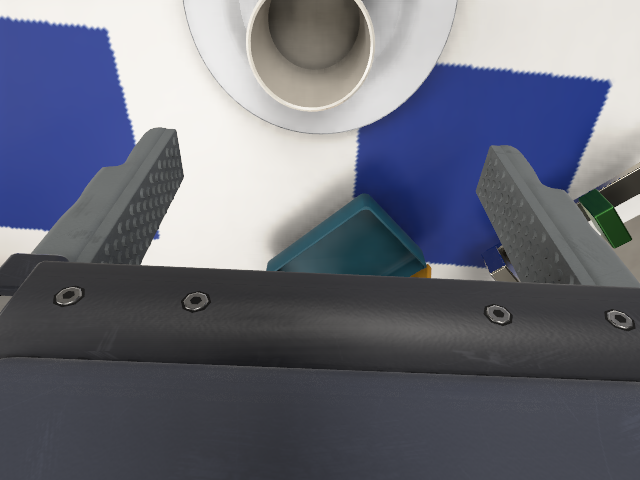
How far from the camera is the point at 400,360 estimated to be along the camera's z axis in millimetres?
65

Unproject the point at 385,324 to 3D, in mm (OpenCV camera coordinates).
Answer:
(11, 14, 70)

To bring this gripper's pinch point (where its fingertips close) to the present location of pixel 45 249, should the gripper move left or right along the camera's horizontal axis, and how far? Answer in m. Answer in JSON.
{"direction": "left", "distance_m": 0.067}

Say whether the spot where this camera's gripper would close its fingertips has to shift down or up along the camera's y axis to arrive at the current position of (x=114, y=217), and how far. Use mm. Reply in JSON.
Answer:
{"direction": "down", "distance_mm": 23}

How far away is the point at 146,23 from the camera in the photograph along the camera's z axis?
1.232 ft

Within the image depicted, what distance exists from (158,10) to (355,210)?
248mm

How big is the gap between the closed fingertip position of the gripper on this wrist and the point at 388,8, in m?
0.263

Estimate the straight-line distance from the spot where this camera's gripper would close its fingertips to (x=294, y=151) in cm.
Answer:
29.2

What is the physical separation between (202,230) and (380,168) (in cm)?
21.5

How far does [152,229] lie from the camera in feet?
0.436

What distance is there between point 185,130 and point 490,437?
0.429m

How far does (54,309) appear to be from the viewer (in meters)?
0.069

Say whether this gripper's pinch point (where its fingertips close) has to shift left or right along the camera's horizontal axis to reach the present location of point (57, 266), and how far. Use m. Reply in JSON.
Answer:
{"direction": "left", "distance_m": 0.051}

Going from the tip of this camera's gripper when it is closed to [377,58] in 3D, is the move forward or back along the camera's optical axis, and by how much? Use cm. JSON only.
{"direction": "forward", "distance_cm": 22.3}

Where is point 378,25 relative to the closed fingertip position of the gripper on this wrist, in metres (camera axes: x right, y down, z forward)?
(0.045, -0.152, 0.208)

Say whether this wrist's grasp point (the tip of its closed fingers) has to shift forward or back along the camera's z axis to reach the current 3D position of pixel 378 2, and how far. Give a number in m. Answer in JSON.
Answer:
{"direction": "forward", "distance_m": 0.198}

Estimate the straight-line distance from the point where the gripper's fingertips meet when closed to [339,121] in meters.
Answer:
0.262

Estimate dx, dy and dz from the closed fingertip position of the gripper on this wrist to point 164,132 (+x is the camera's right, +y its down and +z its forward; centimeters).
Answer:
(-5.8, -0.8, -1.1)

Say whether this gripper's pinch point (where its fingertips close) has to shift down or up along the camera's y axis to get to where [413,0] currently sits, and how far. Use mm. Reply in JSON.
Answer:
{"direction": "up", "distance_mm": 164}

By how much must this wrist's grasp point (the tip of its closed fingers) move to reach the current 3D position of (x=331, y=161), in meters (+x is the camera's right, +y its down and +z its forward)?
(0.007, -0.052, 0.290)
